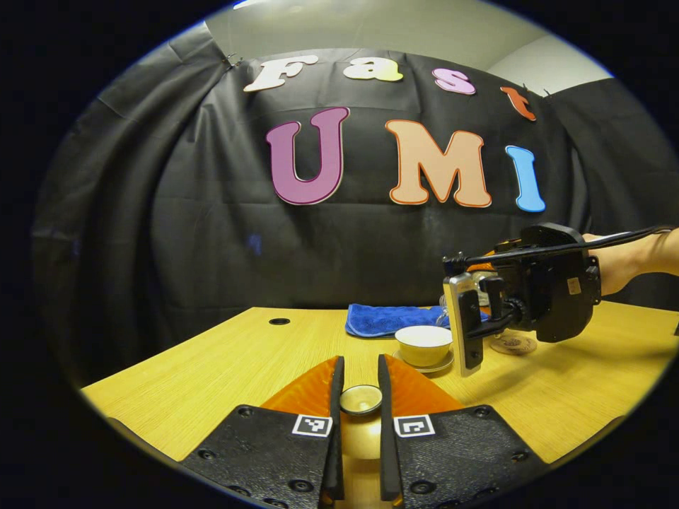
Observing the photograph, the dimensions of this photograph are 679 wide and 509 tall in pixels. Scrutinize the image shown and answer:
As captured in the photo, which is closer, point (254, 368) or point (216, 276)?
point (254, 368)

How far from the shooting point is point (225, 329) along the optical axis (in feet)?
1.39

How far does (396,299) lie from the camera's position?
62.2cm

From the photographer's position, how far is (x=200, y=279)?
1.947ft

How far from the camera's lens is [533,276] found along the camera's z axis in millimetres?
124

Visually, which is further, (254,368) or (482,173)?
(482,173)

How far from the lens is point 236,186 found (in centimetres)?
62.7

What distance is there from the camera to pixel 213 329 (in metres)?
0.41

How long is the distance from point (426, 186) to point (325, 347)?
52.4cm

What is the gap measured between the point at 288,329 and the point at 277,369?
18.6 centimetres

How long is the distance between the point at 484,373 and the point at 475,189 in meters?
0.58

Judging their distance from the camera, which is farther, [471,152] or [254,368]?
[471,152]

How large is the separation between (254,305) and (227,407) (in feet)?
1.65

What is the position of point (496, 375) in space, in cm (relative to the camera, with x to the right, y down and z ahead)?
(19.9, 18.1, 20.1)

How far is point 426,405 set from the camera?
74mm

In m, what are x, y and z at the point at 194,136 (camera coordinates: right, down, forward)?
(-0.505, -0.451, 0.551)

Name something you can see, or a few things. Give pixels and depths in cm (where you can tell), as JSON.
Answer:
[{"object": "teacup lid", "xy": [361, 399]}, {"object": "table", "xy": [209, 382], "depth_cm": 20.6}]

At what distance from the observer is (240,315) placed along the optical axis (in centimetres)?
55.1
